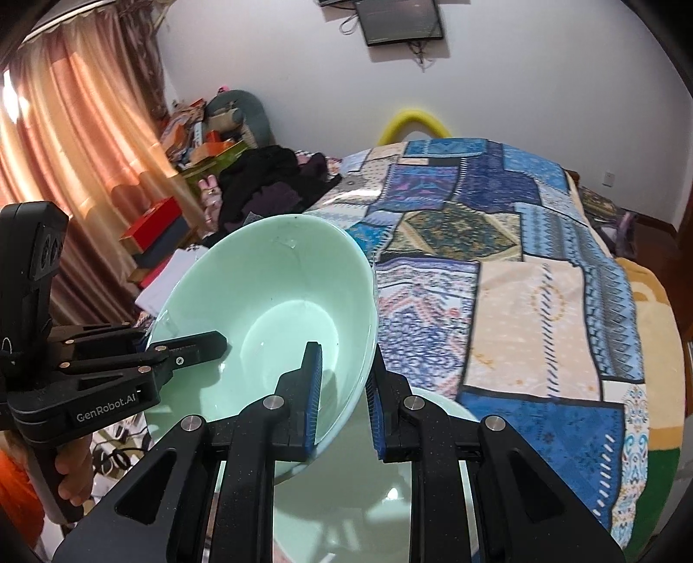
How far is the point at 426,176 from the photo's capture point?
2.119 feet

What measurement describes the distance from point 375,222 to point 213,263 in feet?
1.34

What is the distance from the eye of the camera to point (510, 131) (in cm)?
104.1

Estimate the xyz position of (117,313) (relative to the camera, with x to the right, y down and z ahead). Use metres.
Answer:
(-1.424, 0.166, 1.279)

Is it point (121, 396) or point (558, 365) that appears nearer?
point (121, 396)

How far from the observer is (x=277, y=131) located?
1529mm

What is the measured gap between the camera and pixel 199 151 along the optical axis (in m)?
1.25

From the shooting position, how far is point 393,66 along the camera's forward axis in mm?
1017

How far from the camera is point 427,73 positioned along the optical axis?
986mm

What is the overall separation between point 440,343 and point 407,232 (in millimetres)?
242

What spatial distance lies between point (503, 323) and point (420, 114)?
1.34 m

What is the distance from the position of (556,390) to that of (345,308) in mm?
245

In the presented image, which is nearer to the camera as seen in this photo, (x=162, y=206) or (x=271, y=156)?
(x=271, y=156)

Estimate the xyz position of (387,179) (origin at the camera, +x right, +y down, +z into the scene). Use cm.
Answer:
(13.3, -30.1, 69.1)

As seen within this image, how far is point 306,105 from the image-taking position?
4.404ft

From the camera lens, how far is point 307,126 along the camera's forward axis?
1450 mm

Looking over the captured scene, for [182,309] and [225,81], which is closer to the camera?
[182,309]
